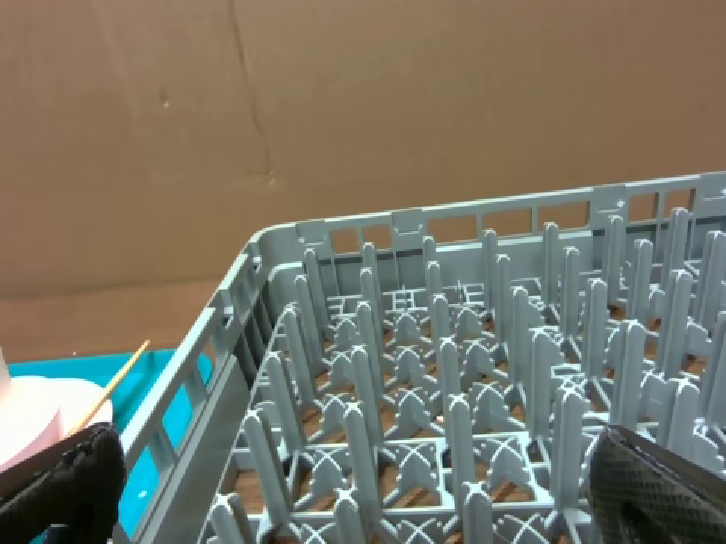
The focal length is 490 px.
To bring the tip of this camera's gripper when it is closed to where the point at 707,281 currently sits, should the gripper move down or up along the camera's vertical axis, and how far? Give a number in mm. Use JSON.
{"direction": "up", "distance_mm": 27}

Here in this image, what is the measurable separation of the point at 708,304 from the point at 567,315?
103 mm

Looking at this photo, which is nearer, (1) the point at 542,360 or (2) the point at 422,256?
(1) the point at 542,360

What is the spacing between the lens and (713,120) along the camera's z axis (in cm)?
53.8

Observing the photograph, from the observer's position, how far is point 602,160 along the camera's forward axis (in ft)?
1.844

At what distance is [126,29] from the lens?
1.727 ft

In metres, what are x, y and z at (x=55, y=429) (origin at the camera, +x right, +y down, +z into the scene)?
(-0.211, 0.109, 0.331)

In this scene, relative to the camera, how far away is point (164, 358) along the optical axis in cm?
46.0

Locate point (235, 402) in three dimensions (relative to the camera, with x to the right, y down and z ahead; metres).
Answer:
(-0.093, 0.095, 0.355)

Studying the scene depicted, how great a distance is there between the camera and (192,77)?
0.545 meters

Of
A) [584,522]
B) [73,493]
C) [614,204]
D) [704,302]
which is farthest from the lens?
[614,204]

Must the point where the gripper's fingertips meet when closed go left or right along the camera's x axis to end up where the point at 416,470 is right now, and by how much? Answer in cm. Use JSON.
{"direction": "right", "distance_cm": 3.4}

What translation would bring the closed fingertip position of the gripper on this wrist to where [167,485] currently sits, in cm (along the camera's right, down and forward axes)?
(-10.4, 8.0, 16.6)

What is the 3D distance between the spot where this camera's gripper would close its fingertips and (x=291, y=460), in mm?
246

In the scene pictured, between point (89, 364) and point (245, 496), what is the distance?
24.9 cm

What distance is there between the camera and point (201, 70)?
1.775 ft

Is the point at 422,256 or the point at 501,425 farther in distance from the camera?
the point at 422,256

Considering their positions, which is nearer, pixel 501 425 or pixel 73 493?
pixel 73 493

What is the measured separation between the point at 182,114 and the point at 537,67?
399 millimetres

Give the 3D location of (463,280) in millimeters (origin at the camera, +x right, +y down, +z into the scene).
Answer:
(98, 8, 479)

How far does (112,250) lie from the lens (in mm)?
644

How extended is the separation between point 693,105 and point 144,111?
2.013 ft

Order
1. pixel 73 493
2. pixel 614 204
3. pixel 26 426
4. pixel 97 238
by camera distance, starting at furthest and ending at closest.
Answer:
pixel 97 238, pixel 614 204, pixel 26 426, pixel 73 493

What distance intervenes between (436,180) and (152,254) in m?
0.380

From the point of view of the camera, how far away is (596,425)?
321 millimetres

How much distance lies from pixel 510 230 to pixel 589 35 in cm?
22.5

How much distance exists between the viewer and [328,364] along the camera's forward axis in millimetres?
412
